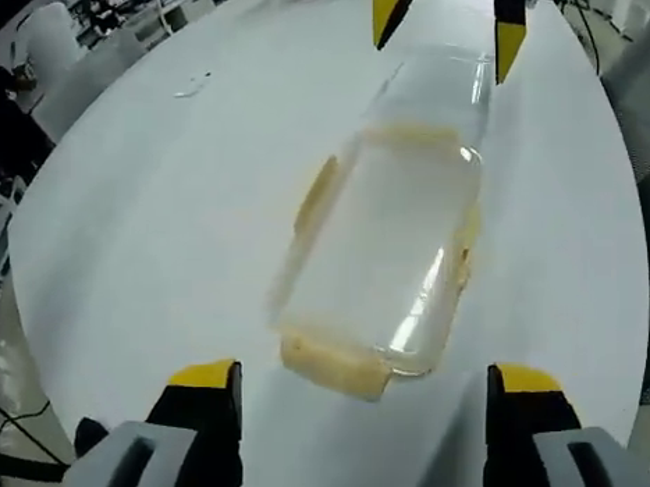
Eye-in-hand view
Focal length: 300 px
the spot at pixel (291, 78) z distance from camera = 32.5 cm.
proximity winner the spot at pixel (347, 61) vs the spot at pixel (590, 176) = The spot at pixel (590, 176).
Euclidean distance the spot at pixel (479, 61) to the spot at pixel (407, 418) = 38.1 cm.
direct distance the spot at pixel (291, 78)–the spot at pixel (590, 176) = 34.6 cm.
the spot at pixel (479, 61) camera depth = 27.8 cm.
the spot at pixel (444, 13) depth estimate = 38.1 cm.
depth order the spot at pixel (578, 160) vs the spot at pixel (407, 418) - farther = The spot at pixel (578, 160).
